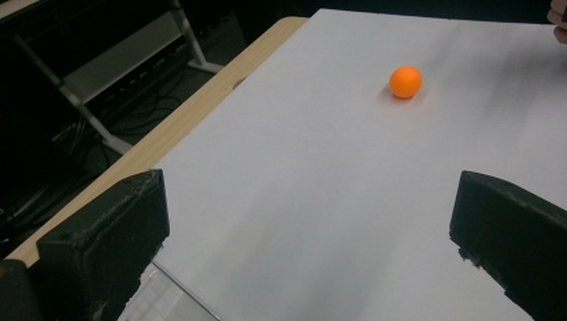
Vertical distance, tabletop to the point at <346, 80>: 0 millimeters
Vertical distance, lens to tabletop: 275 millimeters
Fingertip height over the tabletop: 183 millimeters
